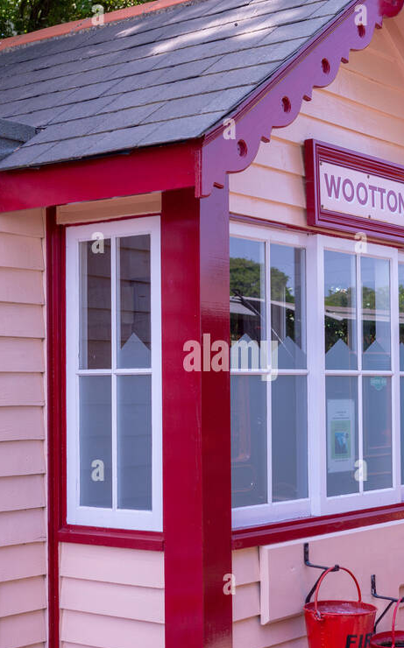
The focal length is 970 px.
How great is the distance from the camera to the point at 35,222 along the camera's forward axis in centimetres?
449

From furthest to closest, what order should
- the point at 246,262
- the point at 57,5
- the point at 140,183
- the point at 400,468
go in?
the point at 57,5 → the point at 400,468 → the point at 246,262 → the point at 140,183

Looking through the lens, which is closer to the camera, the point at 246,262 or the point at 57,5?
the point at 246,262

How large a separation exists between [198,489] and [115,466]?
53 centimetres

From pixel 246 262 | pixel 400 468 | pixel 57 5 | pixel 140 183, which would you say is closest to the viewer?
pixel 140 183

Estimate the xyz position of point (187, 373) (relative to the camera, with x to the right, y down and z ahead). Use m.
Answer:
(-0.06, 0.20, 3.98)

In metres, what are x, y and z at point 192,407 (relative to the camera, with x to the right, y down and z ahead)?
(-0.04, 0.34, 3.96)

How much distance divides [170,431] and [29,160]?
1271 millimetres

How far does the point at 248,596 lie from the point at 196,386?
0.99 meters

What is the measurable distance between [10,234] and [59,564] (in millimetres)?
1492

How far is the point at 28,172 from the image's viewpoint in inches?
165

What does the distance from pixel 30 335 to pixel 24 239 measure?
432 mm

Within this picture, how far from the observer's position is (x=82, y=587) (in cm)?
426

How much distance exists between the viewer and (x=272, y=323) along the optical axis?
15.3 feet

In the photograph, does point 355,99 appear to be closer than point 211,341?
No

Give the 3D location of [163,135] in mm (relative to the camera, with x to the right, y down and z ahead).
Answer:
(-142, -696, 3681)

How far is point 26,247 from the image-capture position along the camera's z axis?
14.6ft

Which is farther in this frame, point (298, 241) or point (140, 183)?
point (298, 241)

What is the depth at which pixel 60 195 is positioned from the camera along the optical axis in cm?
410

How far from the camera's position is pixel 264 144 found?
4.56 m

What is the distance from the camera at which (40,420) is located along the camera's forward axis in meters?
4.44

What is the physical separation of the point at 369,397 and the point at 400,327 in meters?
0.53

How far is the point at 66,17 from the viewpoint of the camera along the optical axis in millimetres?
11098
